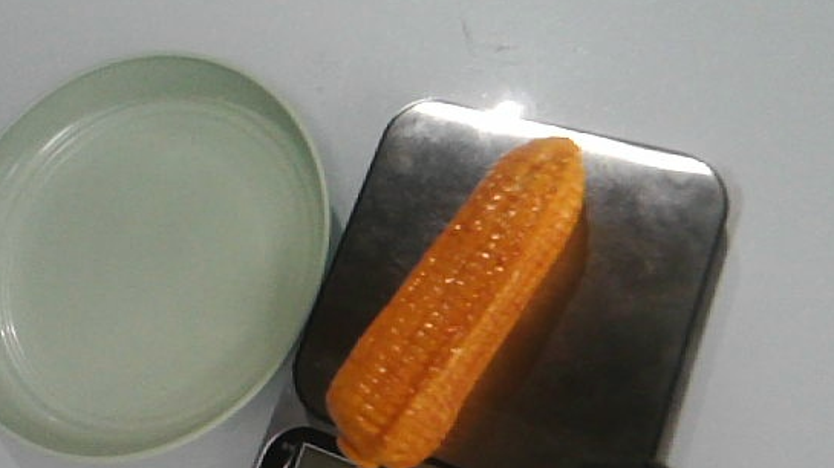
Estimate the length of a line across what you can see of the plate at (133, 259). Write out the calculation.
Real span ≈ 19.4 cm
Edges: (50, 450), (216, 64)
Span in the image = √((216 - 50)² + (450 - 64)²) = 420 px
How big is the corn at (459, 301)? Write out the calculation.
Real span ≈ 13.5 cm
Edges: (353, 461), (568, 139)
Span in the image = √((568 - 353)² + (461 - 139)²) = 387 px
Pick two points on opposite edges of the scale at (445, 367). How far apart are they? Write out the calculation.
Real span ≈ 14.0 cm
Edges: (306, 327), (667, 433)
Span in the image = √((667 - 306)² + (433 - 327)²) = 376 px
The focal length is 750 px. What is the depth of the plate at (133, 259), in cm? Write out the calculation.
Distance = focal length × real span / span in the image = 750 × 19.4 / 420 = 34.6 cm
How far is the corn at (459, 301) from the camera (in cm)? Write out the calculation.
Distance = focal length × real span / span in the image = 750 × 13.5 / 387 = 26.2 cm
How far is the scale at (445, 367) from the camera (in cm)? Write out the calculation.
Distance = focal length × real span / span in the image = 750 × 14.0 / 376 = 27.9 cm
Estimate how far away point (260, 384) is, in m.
0.309
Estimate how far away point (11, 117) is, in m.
0.422
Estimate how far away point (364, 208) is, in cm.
31.2
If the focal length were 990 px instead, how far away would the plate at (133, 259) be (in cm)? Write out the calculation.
Distance = focal length × real span / span in the image = 990 × 19.4 / 420 = 45.7 cm
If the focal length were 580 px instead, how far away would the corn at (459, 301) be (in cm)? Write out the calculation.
Distance = focal length × real span / span in the image = 580 × 13.5 / 387 = 20.2 cm
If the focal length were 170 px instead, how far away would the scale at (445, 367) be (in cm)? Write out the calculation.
Distance = focal length × real span / span in the image = 170 × 14.0 / 376 = 6.3 cm
